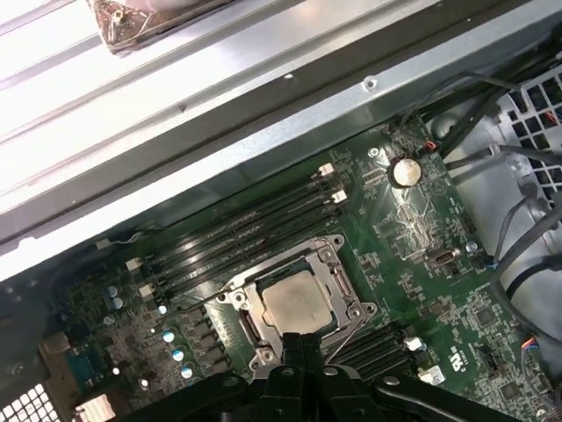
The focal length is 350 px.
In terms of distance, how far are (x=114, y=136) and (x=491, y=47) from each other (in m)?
0.260

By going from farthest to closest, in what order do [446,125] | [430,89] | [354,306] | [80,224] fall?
[446,125] > [354,306] > [430,89] > [80,224]

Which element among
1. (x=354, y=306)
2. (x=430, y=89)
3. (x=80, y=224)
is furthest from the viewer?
(x=354, y=306)

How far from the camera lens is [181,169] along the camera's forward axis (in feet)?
0.345

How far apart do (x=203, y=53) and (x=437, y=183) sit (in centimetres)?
20.9

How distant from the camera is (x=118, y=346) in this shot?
25.3 cm

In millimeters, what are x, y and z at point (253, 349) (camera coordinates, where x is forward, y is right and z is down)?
(254, -19, 98)

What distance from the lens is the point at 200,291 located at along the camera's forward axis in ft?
0.832

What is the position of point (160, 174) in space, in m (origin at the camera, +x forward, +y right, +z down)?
(0.105, -0.036, -0.012)

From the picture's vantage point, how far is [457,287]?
0.256m

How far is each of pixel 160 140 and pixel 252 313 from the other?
6.74 inches

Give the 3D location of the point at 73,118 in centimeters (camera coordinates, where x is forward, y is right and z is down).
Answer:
(27.7, -16.5, -7.8)

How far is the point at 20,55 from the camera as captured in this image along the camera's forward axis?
0.276 metres

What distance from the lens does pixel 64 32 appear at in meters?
0.277

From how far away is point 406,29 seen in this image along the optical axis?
0.345 ft

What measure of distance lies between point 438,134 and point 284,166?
0.127 metres

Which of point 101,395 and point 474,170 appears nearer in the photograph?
point 101,395

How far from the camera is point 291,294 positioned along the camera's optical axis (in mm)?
246

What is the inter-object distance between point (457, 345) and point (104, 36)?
1.172 feet

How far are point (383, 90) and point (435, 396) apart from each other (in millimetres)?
92

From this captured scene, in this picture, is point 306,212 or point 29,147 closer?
point 306,212

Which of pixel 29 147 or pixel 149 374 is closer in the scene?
pixel 149 374

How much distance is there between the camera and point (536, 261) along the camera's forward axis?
26.6 centimetres
